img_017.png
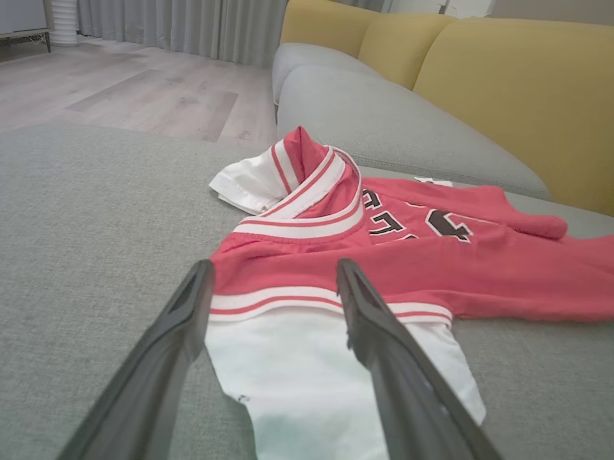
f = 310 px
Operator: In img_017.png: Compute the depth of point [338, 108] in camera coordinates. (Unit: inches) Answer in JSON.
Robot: {"answer_in": 30.9}
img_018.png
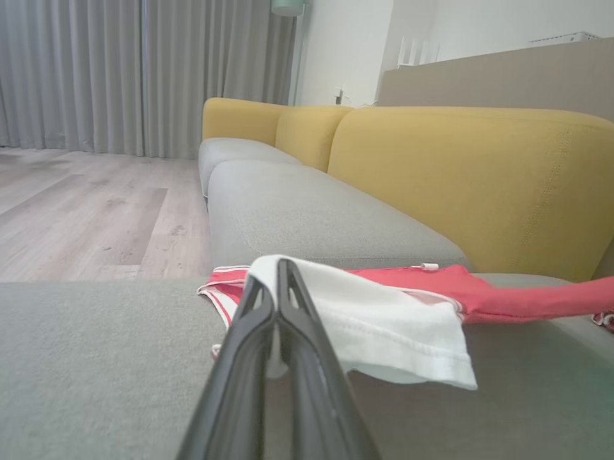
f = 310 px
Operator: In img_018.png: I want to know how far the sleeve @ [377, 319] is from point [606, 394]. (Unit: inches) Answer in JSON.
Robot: {"answer_in": 12.8}
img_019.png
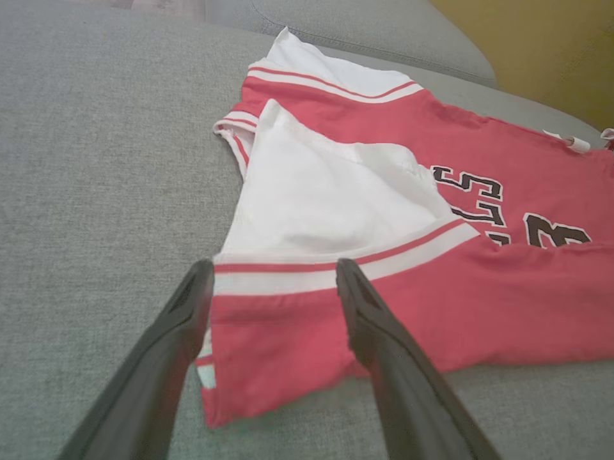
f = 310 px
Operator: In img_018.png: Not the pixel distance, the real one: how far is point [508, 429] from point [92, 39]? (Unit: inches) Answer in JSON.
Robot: {"answer_in": 152.1}
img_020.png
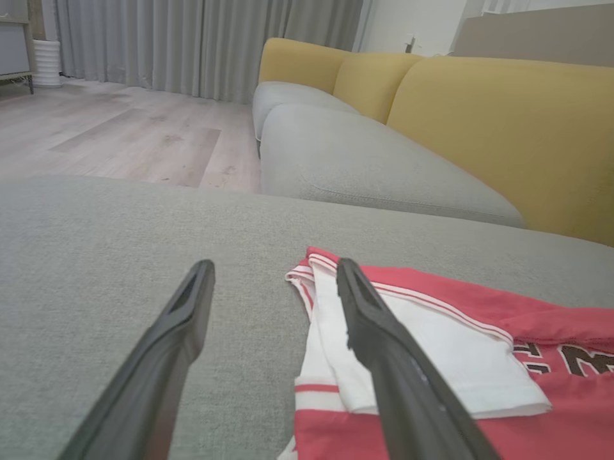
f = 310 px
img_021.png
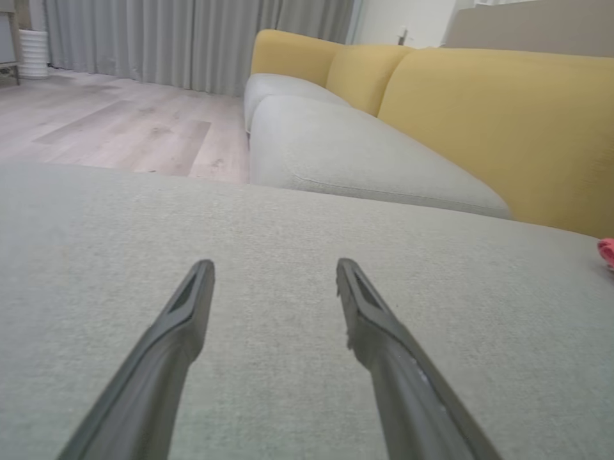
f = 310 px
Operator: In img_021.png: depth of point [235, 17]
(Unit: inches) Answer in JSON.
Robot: {"answer_in": 119.7}
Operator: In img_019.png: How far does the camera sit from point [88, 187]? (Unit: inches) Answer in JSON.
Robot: {"answer_in": 5.7}
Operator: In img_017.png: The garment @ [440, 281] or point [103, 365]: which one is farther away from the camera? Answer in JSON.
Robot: {"answer": "garment @ [440, 281]"}
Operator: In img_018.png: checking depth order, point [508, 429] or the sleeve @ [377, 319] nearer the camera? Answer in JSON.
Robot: {"answer": "sleeve @ [377, 319]"}
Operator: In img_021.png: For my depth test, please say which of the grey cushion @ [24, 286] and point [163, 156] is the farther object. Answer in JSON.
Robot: {"answer": "point [163, 156]"}
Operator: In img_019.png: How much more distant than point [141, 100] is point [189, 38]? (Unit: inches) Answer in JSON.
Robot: {"answer_in": 3.2}
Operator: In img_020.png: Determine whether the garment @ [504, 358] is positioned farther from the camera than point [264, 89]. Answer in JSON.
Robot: {"answer": false}
